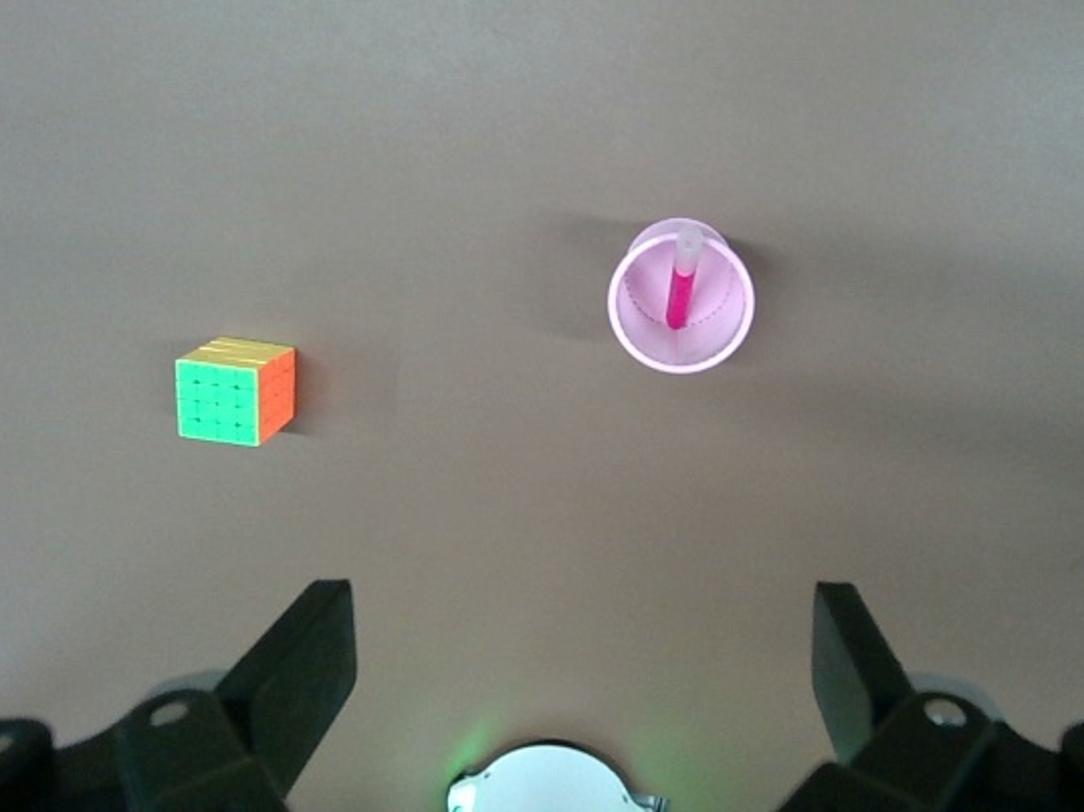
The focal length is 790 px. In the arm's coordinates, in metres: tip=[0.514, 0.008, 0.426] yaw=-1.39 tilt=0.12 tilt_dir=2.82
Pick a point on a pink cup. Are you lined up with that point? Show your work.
Pink cup: pixel (628, 330)
Spot straight below the gripper: (653, 307)
Error right in the picture ~ -0.014 m
Error up in the picture ~ -0.004 m
Picture right, in the arm's axes = (cos(yaw), sin(yaw)) = (cos(-1.39), sin(-1.39)) = (0.180, -0.984)
Picture up, in the arm's axes = (-sin(yaw), cos(yaw)) = (0.984, 0.180)
Move = error right * picture right + error up * picture up = -0.014 * (0.180, -0.984) + (-0.004) * (0.984, 0.180) = (-0.006, 0.013) m
Target = tip + move = (0.514, 0.008) + (-0.006, 0.013) = (0.508, 0.021) m
Distance to move = sqrt((-0.006)**2 + 0.013**2) = 0.014 m
Lined up (within 0.02 m)? 0.014 < 0.02, so yes
